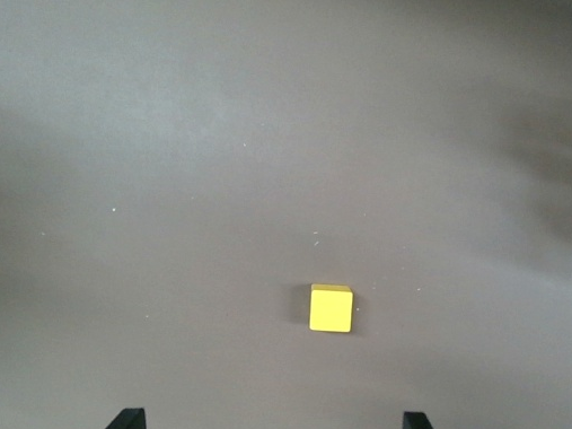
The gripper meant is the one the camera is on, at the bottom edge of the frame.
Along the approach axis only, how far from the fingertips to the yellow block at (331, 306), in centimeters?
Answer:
36.5 centimeters more.
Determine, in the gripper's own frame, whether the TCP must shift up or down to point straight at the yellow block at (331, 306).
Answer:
For pointing at the yellow block at (331, 306), the required vertical shift in the gripper frame is down.
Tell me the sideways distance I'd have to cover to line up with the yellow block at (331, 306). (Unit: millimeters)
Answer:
43 millimeters to the right to line up with the yellow block at (331, 306).
